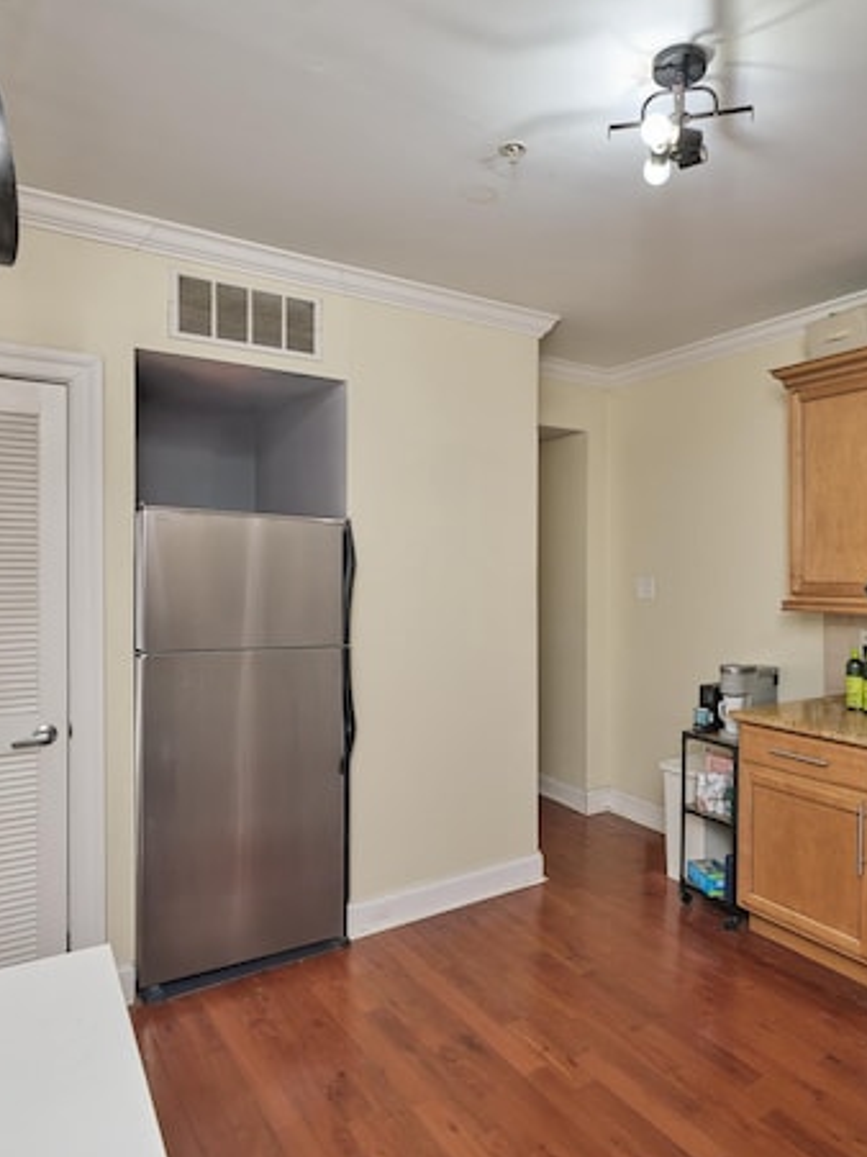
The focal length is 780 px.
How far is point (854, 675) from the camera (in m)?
3.234
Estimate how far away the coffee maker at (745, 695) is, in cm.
366.0
